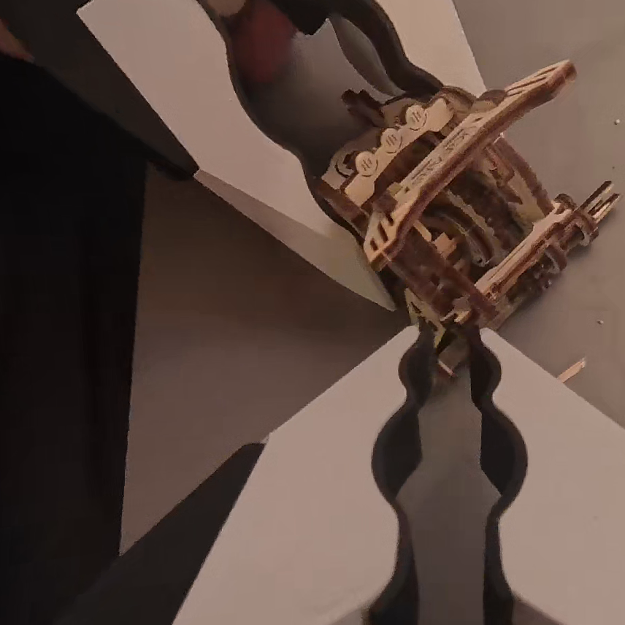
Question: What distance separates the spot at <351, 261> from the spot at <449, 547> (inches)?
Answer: approx 3.4 inches

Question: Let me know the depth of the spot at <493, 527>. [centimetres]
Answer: That's 7.3 centimetres.

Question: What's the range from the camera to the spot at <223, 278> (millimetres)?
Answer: It's about 230 millimetres away.

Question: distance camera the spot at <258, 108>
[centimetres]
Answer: About 25.7 centimetres.

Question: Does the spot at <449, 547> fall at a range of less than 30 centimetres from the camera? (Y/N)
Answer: Y

